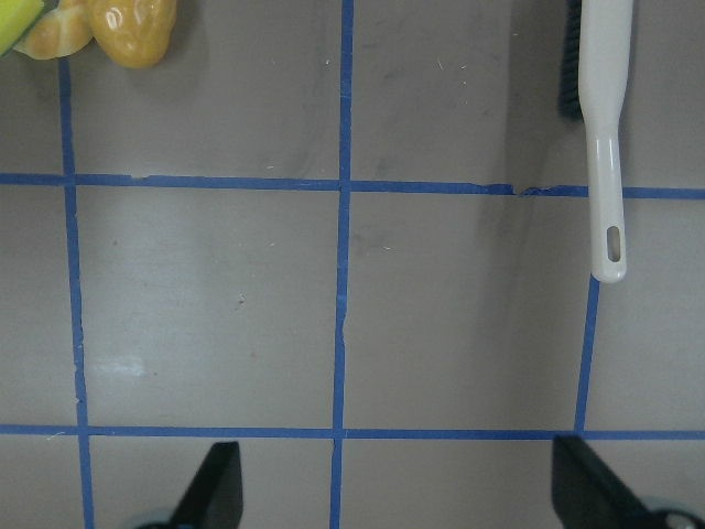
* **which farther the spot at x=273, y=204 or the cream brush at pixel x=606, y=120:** the spot at x=273, y=204
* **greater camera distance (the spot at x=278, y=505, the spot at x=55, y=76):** the spot at x=278, y=505
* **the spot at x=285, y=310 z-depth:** 47.8cm
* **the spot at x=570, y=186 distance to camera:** 46.8cm
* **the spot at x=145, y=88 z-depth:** 44.3cm
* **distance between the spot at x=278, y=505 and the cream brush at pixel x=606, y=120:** 46.1cm
